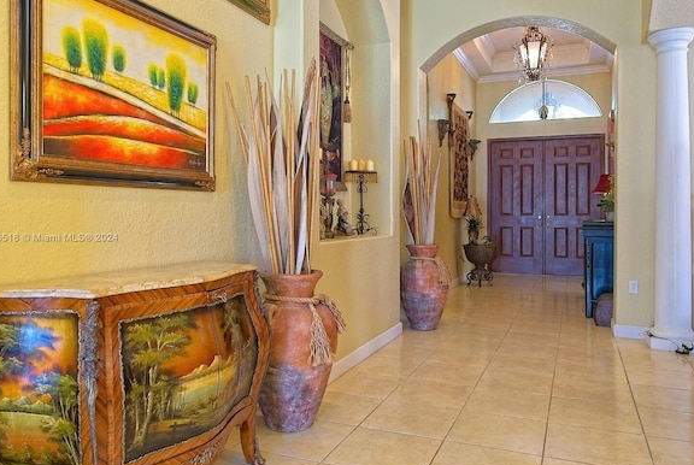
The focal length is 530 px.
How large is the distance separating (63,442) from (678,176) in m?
4.35

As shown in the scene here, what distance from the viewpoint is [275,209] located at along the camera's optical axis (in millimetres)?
2491

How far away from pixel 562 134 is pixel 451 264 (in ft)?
10.2

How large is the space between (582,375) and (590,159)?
6.05 metres

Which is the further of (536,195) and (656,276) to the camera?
(536,195)

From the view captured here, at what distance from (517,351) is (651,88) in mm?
2473

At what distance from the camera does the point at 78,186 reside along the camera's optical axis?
1864 millimetres

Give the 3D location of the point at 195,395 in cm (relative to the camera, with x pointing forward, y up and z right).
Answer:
(167, -52, -48)

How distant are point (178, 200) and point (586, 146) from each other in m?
7.90

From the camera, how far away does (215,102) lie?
2.48 metres

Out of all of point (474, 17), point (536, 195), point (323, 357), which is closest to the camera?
point (323, 357)

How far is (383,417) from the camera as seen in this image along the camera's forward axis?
8.89 feet

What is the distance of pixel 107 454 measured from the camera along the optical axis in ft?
4.69

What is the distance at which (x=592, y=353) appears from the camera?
399 cm

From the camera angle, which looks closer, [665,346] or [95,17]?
[95,17]

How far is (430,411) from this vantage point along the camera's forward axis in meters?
2.79

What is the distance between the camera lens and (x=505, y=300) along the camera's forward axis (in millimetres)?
6408

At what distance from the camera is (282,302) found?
8.09ft

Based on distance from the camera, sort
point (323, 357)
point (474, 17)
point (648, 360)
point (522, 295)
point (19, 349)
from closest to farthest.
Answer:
1. point (19, 349)
2. point (323, 357)
3. point (648, 360)
4. point (474, 17)
5. point (522, 295)

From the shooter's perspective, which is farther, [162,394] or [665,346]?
[665,346]

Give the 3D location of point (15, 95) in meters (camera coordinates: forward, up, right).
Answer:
(1.66, 0.43, -1.04)

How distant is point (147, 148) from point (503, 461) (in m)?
1.95

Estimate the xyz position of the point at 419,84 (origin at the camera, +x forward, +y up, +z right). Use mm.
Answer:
(5358, 1493, 738)
